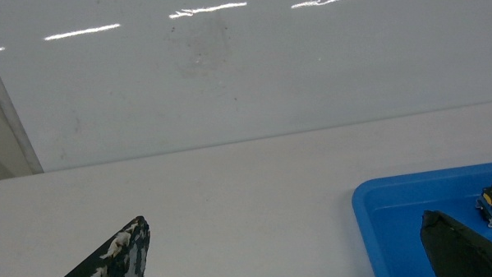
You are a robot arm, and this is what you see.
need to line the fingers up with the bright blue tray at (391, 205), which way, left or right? Right, that's it.
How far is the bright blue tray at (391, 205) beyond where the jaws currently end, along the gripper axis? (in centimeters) Roughly 23.9 cm.
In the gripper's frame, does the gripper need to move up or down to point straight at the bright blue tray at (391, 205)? It's down in the gripper's frame.
